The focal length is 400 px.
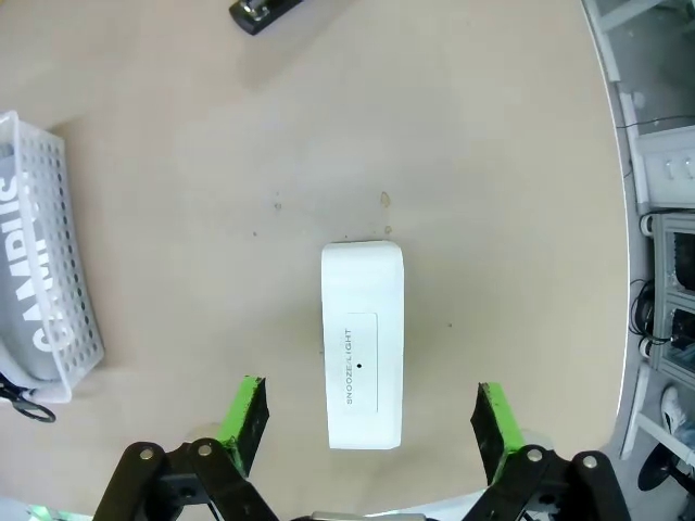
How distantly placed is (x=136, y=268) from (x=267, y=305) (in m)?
0.115

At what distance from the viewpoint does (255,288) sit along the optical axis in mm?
289

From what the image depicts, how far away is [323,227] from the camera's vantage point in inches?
10.97

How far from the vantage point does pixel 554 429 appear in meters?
0.298

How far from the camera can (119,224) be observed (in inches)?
11.35

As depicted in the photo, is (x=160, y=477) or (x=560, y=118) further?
(x=560, y=118)

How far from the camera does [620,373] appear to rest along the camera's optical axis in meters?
0.286

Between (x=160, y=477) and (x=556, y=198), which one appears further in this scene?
(x=556, y=198)

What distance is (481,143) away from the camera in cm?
26.3

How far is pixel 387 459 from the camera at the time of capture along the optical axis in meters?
0.312

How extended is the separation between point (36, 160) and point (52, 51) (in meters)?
0.149

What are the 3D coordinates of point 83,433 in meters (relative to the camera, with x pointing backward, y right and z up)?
(-0.333, -0.274, -0.171)

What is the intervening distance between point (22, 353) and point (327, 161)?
264 mm

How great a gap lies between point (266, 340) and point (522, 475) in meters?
0.235

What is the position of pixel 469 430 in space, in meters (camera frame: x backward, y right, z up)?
(-0.302, 0.107, -0.132)

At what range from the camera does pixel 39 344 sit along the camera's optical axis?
0.221 metres

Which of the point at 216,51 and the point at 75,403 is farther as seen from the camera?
the point at 75,403

